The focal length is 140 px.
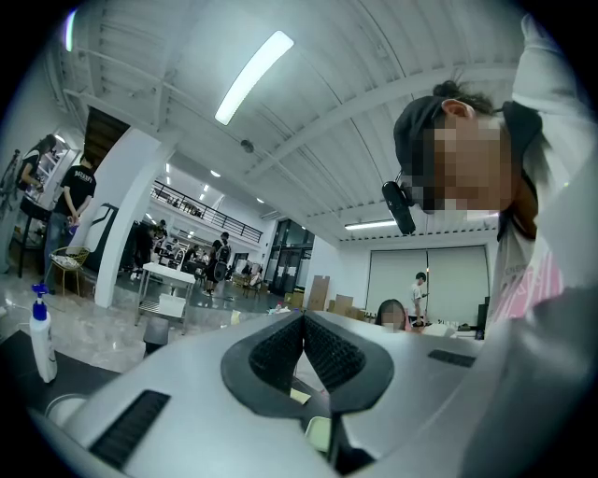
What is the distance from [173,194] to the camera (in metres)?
5.263

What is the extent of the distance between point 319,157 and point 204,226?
6.592 m

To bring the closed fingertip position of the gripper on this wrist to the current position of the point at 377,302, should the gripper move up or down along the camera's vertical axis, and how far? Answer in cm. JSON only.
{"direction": "down", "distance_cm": 182.5}

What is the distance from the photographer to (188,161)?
4.494 metres

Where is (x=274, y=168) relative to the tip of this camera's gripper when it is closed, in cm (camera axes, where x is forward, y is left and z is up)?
(218.7, 49.0, 133.9)

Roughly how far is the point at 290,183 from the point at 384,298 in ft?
13.405

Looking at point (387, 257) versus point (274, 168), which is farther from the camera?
point (387, 257)

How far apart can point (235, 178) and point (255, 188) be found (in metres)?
0.425

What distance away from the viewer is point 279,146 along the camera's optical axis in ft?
5.999

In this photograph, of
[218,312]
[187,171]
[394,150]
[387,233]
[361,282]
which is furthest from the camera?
[187,171]

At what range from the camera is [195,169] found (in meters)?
4.908

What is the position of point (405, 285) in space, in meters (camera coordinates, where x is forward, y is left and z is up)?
(3.461, -3.028, -1.279)

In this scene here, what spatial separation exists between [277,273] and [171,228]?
555.0 cm

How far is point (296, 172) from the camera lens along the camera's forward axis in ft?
7.613

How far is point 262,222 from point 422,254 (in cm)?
711.8

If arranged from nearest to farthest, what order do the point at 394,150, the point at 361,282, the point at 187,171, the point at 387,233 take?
1. the point at 394,150
2. the point at 387,233
3. the point at 361,282
4. the point at 187,171

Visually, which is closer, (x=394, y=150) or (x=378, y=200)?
(x=394, y=150)

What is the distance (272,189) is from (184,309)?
2651 mm

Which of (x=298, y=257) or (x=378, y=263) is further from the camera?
(x=298, y=257)

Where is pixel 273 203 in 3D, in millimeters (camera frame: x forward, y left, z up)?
(2996, 620, 819)

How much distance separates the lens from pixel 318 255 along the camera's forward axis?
5.539 meters

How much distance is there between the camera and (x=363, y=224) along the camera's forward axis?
284.4cm

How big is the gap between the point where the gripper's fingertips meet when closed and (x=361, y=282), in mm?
4704

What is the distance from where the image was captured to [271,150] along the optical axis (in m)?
1.940

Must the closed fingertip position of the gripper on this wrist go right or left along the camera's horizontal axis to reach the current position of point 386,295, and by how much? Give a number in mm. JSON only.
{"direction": "right", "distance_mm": 2531}

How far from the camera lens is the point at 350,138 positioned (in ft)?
4.930

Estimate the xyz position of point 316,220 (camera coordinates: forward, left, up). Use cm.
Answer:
(368.3, -38.6, 54.4)
